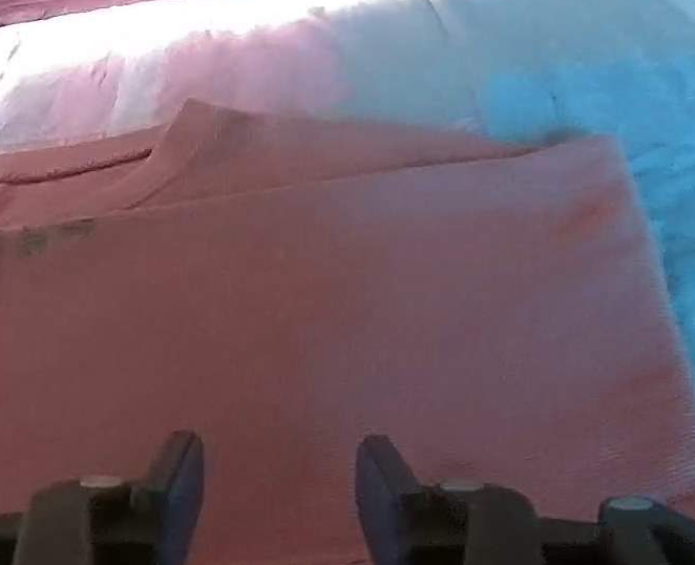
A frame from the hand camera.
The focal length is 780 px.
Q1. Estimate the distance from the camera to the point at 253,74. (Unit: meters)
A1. 0.390

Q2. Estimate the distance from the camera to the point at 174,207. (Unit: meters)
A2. 0.313

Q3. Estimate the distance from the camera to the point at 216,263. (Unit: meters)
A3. 0.289

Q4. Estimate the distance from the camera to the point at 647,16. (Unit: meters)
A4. 0.403

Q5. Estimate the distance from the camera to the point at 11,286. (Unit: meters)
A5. 0.288

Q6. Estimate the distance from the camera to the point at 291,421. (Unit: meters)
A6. 0.232

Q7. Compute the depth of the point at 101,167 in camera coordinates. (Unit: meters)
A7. 0.340

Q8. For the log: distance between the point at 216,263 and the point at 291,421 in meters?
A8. 0.082

